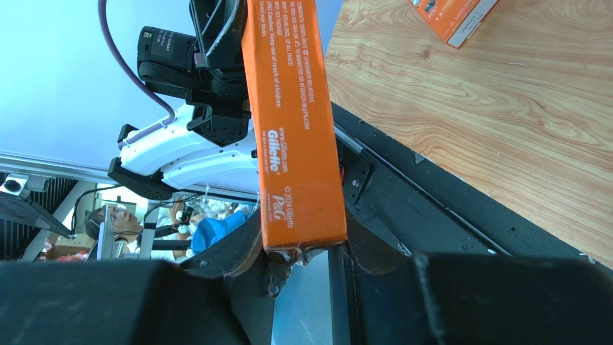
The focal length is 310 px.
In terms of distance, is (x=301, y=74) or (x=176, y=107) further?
(x=176, y=107)

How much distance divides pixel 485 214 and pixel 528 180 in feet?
0.189

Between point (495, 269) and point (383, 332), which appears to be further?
point (383, 332)

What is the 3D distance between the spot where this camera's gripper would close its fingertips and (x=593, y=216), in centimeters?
21.2

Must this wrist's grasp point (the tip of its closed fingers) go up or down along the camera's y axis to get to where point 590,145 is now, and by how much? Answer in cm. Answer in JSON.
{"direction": "up", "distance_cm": 3.6}

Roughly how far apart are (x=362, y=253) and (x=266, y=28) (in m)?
0.082

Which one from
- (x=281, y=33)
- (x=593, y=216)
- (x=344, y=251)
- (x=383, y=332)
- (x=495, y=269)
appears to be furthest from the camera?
(x=593, y=216)

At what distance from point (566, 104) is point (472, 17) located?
138 millimetres

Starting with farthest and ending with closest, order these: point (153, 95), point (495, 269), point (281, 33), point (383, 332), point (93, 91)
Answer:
point (93, 91)
point (153, 95)
point (281, 33)
point (383, 332)
point (495, 269)

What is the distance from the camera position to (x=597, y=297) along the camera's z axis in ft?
0.103

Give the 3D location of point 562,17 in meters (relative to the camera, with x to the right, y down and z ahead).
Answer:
(0.215, -0.127, 0.254)

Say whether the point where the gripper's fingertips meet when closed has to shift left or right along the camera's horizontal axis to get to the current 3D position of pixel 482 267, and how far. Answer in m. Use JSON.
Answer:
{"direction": "right", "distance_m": 0.020}

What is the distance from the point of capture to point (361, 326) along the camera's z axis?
6.1cm

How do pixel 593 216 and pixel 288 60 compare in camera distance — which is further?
pixel 593 216

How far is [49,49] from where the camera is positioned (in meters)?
0.611

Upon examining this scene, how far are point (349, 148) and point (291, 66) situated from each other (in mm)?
418

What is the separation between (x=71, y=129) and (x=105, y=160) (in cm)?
9.4

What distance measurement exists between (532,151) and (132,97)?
73.4cm

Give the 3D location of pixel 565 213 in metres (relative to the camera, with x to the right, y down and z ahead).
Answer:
(0.195, 0.031, 0.227)

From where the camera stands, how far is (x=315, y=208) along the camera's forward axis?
0.094m

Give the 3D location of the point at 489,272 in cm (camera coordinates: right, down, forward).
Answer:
(2.0, 1.1, 3.3)

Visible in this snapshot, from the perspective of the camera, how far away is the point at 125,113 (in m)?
0.698

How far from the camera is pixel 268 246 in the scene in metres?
0.091

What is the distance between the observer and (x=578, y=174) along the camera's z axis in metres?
0.224

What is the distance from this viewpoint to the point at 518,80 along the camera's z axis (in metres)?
0.279

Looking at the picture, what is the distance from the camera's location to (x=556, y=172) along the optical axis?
0.237 meters

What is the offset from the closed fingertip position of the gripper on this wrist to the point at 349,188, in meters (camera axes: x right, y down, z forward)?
(0.075, 0.009, 0.337)
